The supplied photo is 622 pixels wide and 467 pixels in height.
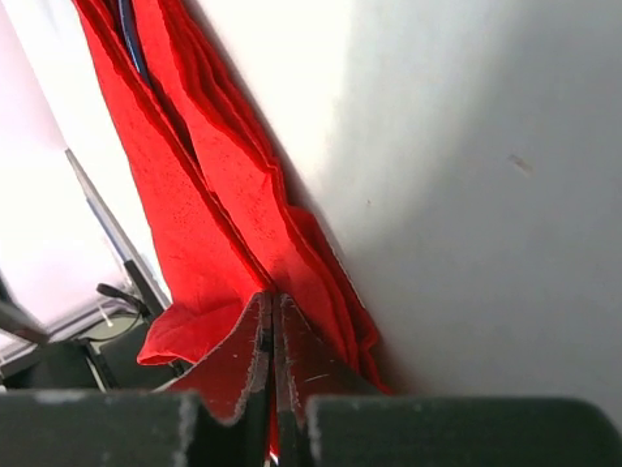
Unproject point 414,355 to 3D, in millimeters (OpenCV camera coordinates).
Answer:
(21, 25, 104)

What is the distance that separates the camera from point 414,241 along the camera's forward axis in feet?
0.281

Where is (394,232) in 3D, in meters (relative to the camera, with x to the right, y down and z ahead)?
(0.014, 0.000, 0.089)

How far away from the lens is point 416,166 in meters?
0.076

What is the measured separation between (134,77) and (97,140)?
0.223 m

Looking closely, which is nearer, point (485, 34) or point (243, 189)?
point (485, 34)

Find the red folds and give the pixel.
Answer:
[197,188]

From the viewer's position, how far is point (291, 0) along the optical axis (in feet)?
0.271

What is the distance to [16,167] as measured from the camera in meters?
0.622

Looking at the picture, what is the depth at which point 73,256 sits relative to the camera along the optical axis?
2.482ft

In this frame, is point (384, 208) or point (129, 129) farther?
point (129, 129)

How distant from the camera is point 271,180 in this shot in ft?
0.367

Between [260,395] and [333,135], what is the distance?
46mm

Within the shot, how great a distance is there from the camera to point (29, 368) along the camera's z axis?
433 mm

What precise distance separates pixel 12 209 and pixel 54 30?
1.467 feet

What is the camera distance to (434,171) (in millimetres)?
73

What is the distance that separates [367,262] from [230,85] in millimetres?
50

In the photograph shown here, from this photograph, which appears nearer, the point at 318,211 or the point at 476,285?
the point at 476,285
